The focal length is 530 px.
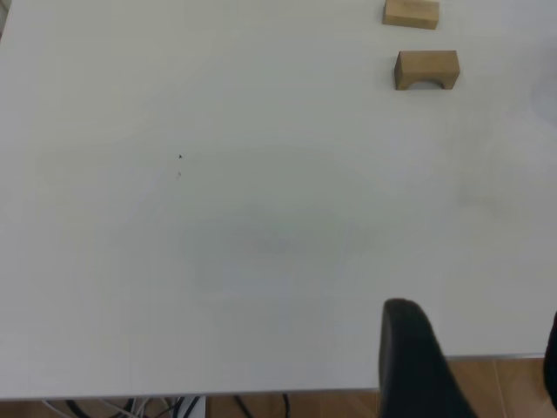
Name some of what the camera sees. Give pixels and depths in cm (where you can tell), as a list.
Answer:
- flat block (411, 13)
- arched block (426, 69): 54.4 cm
- wooden floor (505, 387): 124.0 cm

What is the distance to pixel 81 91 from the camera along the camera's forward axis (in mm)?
572

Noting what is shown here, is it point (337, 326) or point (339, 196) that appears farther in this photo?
point (339, 196)

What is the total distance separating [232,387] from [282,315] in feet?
0.240

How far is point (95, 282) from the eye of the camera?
0.483 metres

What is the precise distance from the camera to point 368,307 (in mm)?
474

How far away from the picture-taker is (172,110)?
562 millimetres

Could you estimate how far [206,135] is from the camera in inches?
21.64

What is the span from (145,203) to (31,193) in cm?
11.1

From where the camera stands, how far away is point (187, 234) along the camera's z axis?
50.3 centimetres

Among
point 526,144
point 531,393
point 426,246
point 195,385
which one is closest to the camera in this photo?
point 195,385

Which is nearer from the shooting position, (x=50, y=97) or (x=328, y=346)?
(x=328, y=346)

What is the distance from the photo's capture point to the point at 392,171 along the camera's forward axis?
533 mm

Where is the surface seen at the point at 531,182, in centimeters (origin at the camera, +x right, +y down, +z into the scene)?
(24.2, -3.2, 52.8)

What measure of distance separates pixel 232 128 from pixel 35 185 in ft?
0.659

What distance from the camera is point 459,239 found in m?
0.502

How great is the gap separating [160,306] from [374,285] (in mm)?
192

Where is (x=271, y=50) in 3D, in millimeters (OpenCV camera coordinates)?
(-14, -184, 597)
